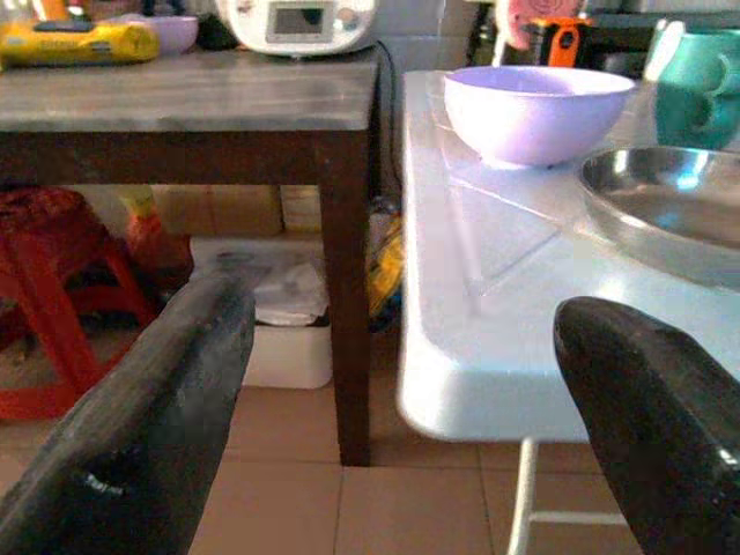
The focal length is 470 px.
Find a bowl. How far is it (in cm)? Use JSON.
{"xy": [539, 110], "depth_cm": 31.4}
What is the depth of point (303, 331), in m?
0.982
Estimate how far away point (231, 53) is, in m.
0.928
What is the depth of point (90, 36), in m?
0.808
